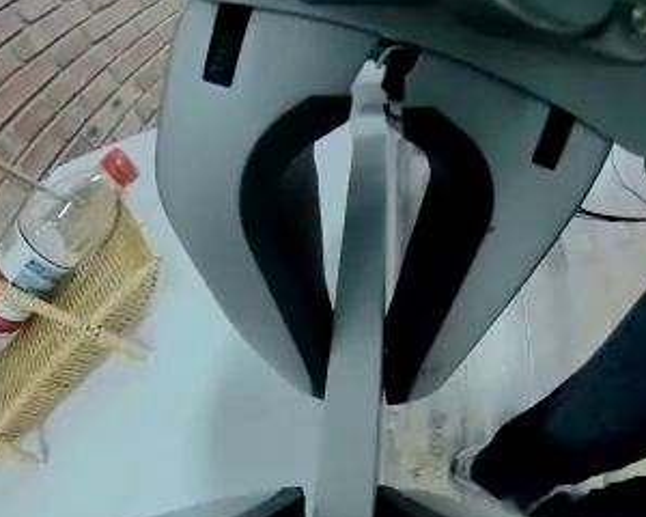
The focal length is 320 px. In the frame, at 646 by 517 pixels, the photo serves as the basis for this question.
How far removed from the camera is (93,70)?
24.61 inches

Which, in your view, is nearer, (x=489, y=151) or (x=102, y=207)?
(x=489, y=151)

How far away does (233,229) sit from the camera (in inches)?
3.92

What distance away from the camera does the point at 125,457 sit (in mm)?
178

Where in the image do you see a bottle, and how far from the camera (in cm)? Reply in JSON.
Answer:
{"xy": [63, 233], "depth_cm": 24.8}

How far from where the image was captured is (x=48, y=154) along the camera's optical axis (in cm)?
53.2

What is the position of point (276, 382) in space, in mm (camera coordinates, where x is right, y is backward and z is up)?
(-29, -189, -75)

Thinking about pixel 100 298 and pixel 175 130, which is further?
pixel 100 298

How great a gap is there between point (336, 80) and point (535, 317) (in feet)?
3.461

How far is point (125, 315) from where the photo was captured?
0.705 feet

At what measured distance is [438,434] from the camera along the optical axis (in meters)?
0.753

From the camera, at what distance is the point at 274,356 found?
0.113 metres

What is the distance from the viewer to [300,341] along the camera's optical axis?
0.363 ft

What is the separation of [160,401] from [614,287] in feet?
4.236

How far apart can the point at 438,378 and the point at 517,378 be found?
901 mm

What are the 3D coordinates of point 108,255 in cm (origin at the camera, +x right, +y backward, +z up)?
(-19.1, -26.9, 0.9)

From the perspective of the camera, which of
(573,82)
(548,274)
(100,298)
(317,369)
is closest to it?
(573,82)

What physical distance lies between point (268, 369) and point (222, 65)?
16.5cm
